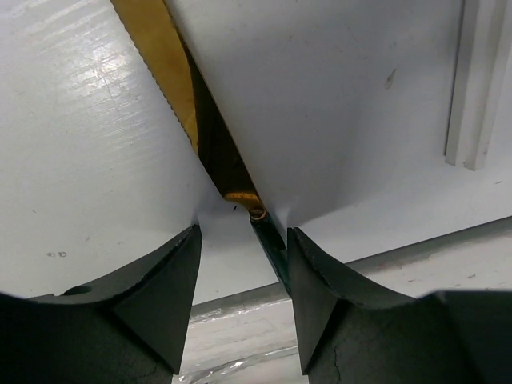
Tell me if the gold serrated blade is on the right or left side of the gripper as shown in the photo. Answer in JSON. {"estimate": "left"}
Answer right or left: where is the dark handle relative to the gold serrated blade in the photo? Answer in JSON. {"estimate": "right"}
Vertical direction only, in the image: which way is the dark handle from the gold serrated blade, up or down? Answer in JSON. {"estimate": "down"}
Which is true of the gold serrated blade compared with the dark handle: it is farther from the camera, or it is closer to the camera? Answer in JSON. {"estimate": "closer"}
